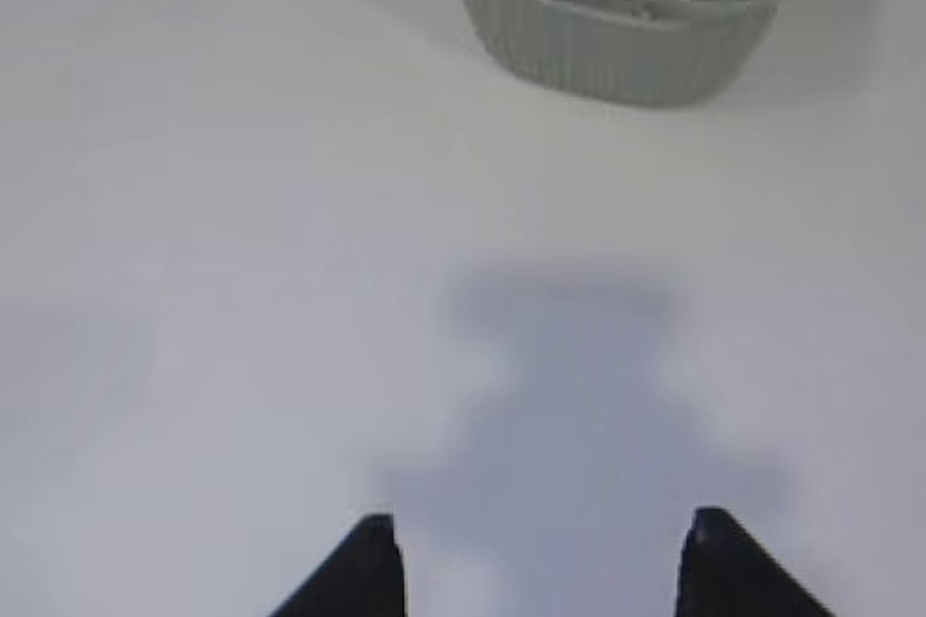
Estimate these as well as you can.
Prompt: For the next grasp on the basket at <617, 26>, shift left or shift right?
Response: Right

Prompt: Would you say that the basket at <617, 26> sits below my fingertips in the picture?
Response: No

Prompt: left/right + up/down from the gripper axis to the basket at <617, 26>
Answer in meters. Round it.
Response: Right 0.04 meters and up 0.04 meters

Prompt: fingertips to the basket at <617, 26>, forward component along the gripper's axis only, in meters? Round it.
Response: 0.29 meters

